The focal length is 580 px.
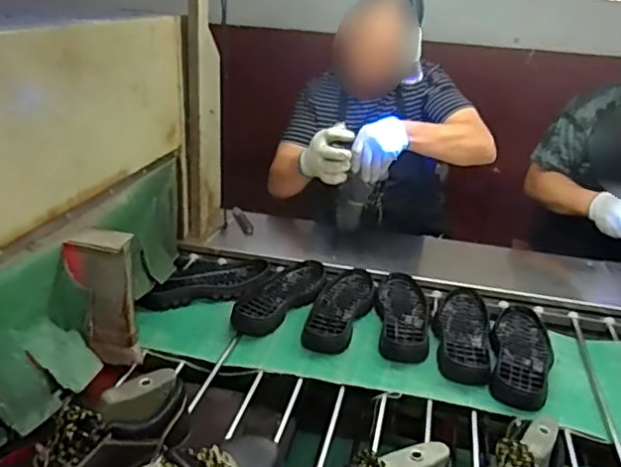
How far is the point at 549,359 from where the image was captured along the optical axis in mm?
1021

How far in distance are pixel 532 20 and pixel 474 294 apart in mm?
1580

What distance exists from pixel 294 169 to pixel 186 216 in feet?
1.027

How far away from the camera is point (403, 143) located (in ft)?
4.083

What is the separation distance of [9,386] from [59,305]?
5.78 inches

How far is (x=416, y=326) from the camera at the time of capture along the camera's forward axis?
3.533 ft

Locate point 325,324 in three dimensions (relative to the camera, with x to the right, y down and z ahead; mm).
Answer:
(28, 165, 1048)

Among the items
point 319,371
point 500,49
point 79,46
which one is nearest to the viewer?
point 79,46

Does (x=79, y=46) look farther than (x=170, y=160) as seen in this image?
No

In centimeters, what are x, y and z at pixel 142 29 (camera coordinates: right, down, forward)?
(-29.3, -35.6, 100.3)

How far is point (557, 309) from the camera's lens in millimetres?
1211

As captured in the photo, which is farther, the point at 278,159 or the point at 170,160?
the point at 278,159

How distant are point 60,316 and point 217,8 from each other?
73.1 cm

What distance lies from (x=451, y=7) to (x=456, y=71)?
0.273m

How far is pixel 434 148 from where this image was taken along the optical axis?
4.243ft

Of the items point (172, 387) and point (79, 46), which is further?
point (79, 46)

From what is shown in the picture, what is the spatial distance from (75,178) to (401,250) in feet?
3.275

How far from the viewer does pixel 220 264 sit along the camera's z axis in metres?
1.291

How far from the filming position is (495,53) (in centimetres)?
245.8

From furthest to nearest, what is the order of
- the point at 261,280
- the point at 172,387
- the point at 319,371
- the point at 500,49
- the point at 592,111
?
1. the point at 500,49
2. the point at 592,111
3. the point at 261,280
4. the point at 319,371
5. the point at 172,387

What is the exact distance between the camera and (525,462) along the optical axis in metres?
0.659

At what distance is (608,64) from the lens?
6.889ft

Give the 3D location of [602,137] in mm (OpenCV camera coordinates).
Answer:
(750, -246, 1476)
